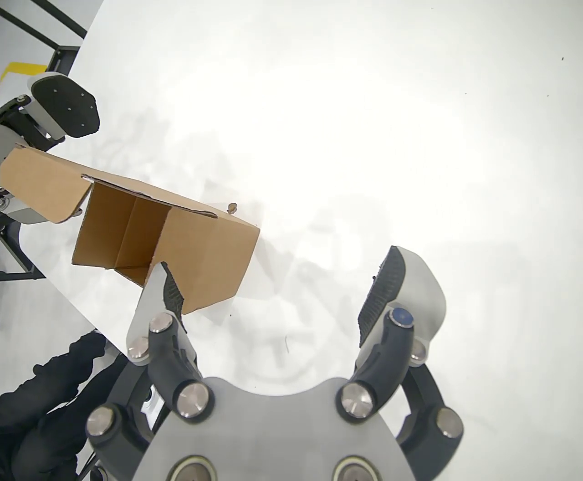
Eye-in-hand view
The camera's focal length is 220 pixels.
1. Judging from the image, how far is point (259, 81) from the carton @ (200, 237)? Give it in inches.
~8.1 inches
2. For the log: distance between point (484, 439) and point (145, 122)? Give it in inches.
~20.2 inches
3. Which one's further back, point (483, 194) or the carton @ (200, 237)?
point (483, 194)
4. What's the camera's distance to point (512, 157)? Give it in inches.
~7.0 inches
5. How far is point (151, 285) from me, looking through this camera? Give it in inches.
~4.1 inches
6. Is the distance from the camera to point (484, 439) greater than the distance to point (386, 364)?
yes
